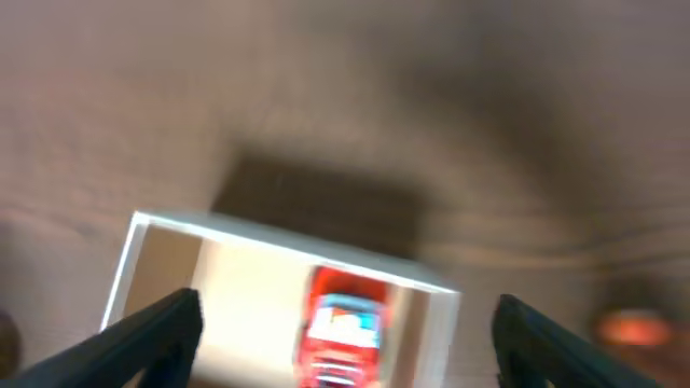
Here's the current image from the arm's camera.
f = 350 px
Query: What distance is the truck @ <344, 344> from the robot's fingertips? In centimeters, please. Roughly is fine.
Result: Around 15 cm to the truck @ <344, 344>.
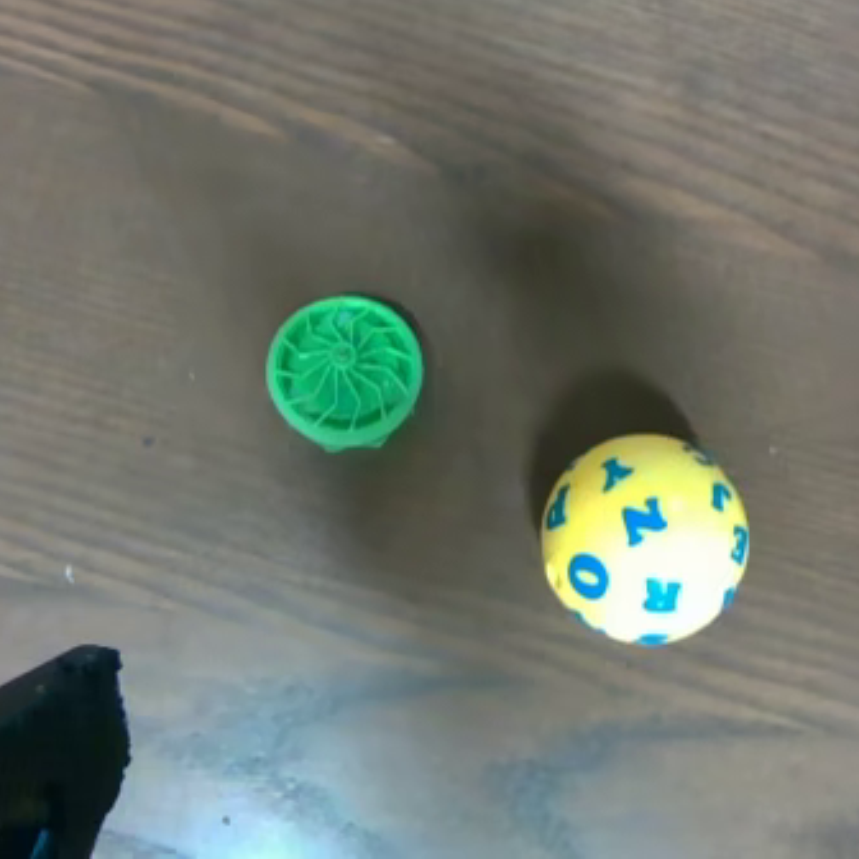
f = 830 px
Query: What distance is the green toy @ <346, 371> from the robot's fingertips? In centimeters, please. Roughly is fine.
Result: Around 20 cm to the green toy @ <346, 371>.
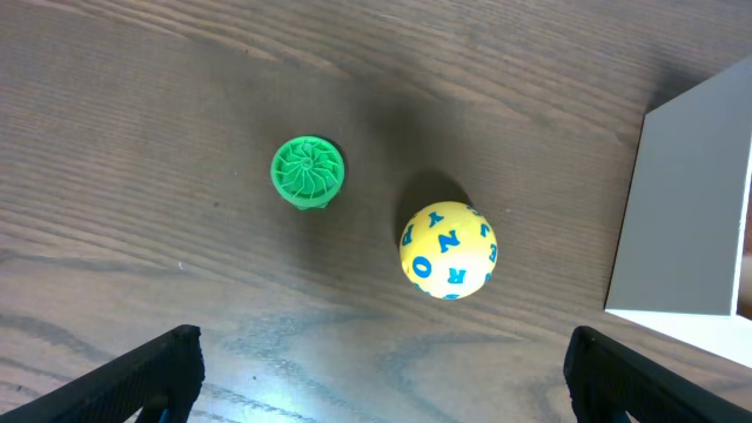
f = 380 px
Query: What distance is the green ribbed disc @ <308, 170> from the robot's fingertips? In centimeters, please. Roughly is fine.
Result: Around 19 cm to the green ribbed disc @ <308, 170>.
